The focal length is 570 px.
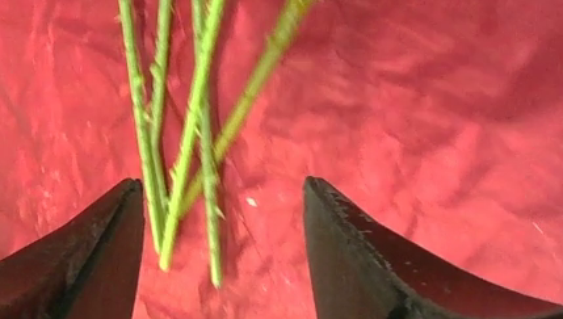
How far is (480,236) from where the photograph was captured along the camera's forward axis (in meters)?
0.217

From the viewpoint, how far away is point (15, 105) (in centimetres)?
28.9

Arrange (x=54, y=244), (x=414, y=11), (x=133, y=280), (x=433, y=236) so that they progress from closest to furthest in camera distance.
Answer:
(x=54, y=244) → (x=133, y=280) → (x=414, y=11) → (x=433, y=236)

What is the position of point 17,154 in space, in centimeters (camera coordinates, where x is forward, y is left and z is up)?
(30.6, 14.9, 0.3)

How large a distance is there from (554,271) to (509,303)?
154 millimetres

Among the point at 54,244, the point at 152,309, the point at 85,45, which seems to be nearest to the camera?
the point at 54,244

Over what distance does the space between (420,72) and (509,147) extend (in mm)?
39

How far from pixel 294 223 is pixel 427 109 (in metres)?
0.079

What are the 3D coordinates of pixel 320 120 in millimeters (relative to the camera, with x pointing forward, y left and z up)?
(221, -14, 15)

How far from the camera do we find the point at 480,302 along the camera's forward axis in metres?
0.073

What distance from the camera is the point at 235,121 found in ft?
0.737

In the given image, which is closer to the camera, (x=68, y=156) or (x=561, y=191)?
(x=561, y=191)

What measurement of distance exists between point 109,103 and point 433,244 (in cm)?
15.7

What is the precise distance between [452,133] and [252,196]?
0.090 metres

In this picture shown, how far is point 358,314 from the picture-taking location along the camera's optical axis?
91mm

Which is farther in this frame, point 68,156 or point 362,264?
point 68,156

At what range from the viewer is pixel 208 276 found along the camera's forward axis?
0.939 feet

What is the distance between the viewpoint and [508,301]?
76mm

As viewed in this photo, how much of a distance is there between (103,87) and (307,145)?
10.5cm

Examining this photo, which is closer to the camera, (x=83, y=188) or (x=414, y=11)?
(x=414, y=11)

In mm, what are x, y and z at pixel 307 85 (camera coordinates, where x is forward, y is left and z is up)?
(217, -9, 28)

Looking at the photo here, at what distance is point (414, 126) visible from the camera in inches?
8.21

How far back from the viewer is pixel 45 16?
0.842 ft
